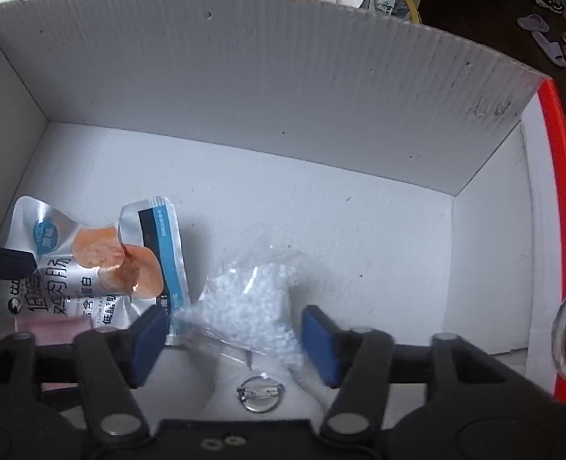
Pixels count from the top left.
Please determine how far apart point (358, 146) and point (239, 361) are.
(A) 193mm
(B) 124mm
B
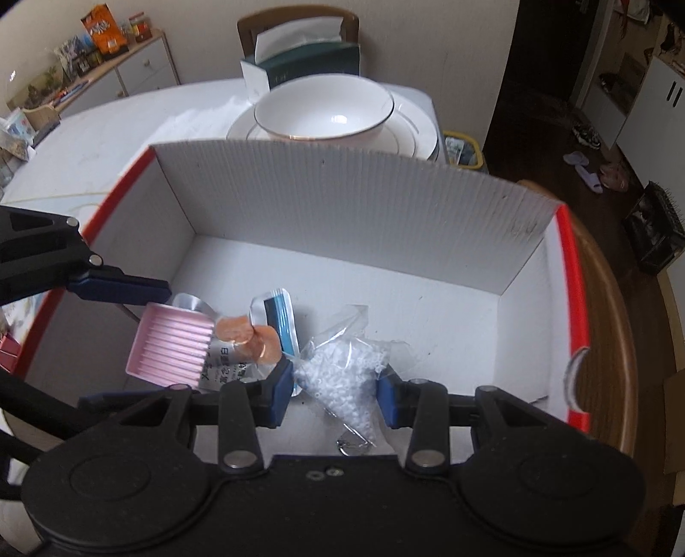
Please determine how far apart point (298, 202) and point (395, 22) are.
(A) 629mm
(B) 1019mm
B
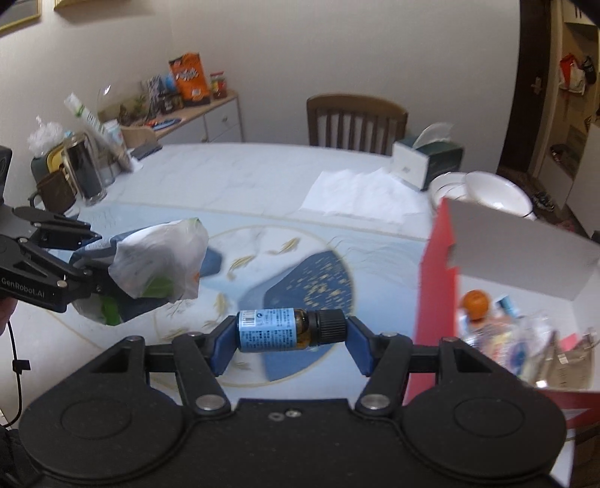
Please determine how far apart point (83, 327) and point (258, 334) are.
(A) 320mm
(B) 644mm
A
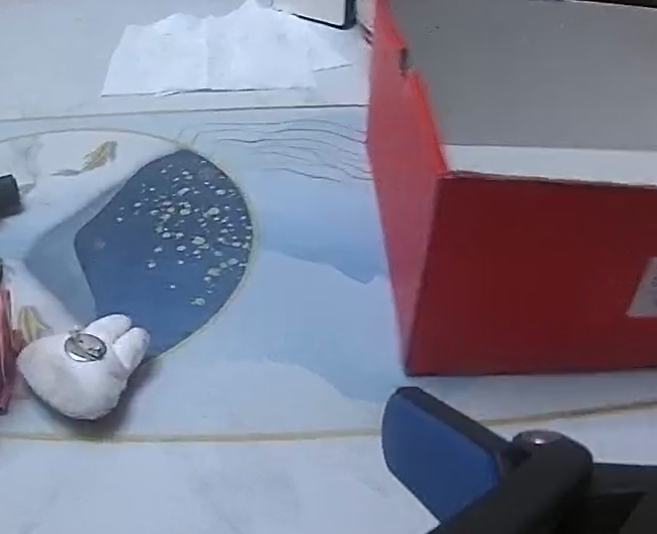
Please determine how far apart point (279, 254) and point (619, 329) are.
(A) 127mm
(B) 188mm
B
